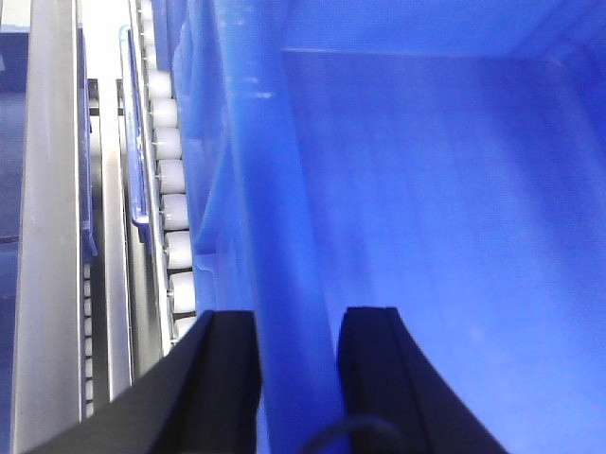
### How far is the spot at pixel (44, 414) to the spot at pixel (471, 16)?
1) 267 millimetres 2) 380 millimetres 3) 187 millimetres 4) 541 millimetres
2

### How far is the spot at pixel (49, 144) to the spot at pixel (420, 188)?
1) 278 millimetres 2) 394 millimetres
1

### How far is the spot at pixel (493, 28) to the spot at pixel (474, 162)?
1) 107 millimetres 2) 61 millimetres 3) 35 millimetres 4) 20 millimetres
1

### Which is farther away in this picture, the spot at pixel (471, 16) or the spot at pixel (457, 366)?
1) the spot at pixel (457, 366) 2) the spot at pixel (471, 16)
2

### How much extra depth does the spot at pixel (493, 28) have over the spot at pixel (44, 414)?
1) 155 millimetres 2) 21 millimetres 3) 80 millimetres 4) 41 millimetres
3

